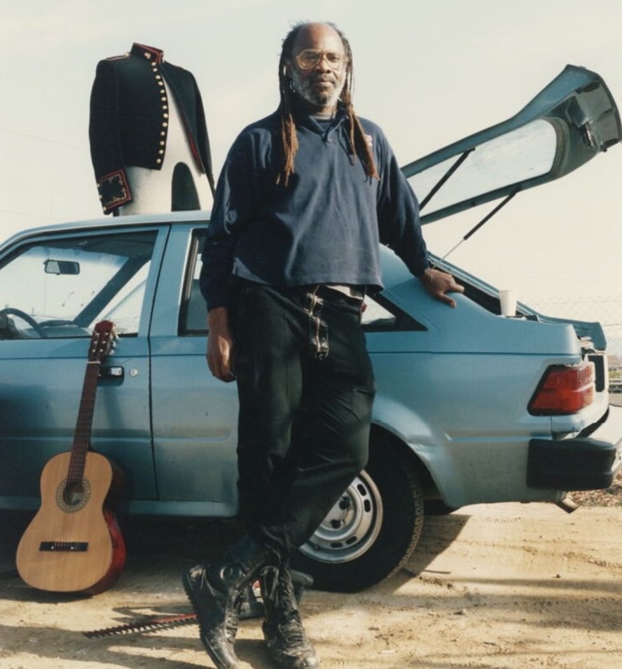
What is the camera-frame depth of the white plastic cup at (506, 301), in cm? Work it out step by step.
Edge pixels: (507, 289), (509, 317)
True span parallel to the image plane ≈ 11.0 cm
Apparent span = √((509 - 507)² + (317 - 289)²) = 28 px
Focal length ≈ 860 px
Distance from the camera = focal length · true span / apparent span = 860 · 11.0 / 28 = 337.9 cm
